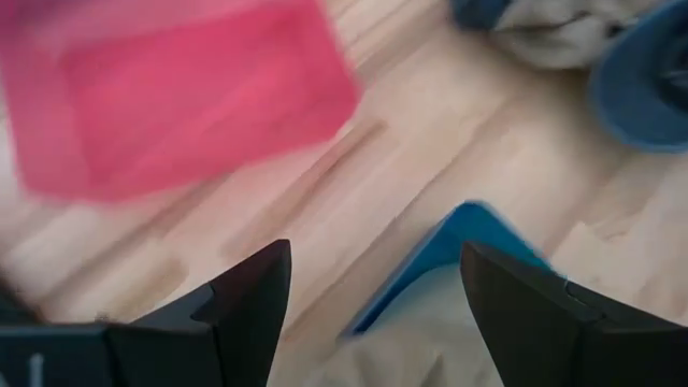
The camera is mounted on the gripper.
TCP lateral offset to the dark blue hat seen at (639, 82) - 29 centimeters to the right
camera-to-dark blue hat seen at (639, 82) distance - 36 centimeters
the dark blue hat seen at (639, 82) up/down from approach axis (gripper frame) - 5 centimeters up
